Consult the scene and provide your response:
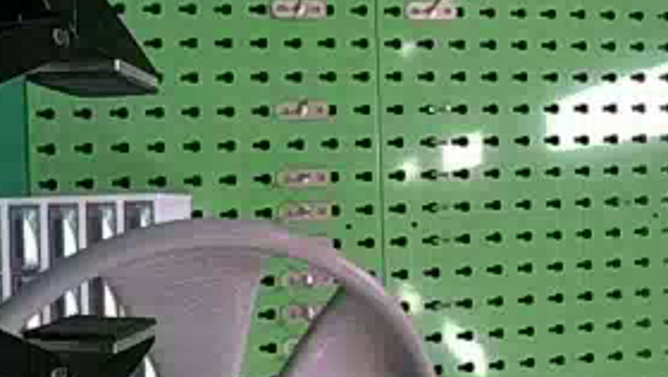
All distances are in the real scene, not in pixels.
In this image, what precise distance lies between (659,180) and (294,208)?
22.95 inches

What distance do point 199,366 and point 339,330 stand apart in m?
0.087

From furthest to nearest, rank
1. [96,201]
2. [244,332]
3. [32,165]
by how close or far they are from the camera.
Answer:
[32,165], [96,201], [244,332]

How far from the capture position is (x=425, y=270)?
772 mm

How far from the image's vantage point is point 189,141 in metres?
0.758

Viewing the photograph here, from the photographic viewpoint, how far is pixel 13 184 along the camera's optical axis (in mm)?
706

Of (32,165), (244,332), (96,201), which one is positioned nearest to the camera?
(244,332)

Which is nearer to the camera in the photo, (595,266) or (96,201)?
(96,201)

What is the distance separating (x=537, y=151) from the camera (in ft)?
2.559

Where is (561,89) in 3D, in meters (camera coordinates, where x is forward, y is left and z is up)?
(0.784, -0.357, 0.155)

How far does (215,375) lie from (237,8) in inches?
23.71

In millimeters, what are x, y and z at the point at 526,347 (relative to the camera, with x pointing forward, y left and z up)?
(773, -300, -247)

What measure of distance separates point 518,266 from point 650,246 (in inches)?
8.59

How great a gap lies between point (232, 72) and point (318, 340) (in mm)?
529

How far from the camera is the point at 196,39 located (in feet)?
2.552

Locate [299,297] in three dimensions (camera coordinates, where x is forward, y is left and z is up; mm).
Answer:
(760, 49, -160)

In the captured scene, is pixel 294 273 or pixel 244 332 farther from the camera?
pixel 294 273

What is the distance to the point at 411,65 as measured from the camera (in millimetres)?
775

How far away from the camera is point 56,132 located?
75.1cm

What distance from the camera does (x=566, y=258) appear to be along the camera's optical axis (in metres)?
0.779

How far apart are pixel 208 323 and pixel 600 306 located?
0.697 metres

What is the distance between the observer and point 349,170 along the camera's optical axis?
30.21 inches

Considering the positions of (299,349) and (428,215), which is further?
(428,215)
